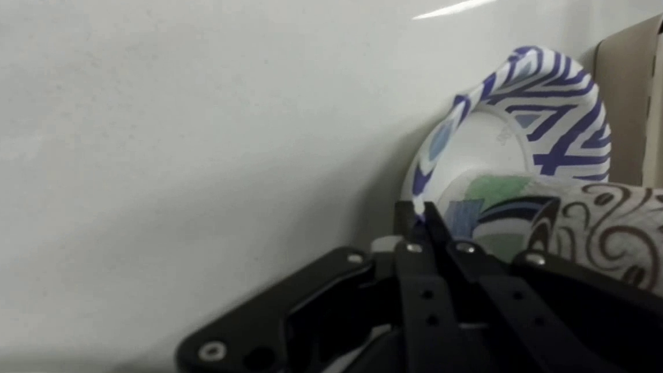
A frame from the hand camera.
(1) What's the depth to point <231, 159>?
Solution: Depth: 0.150 m.
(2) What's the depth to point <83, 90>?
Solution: Depth: 0.122 m.
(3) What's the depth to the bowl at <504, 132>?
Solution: Depth: 0.213 m.
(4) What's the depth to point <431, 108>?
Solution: Depth: 0.193 m.
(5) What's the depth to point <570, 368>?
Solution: Depth: 0.073 m.
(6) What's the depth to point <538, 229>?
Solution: Depth: 0.153 m.
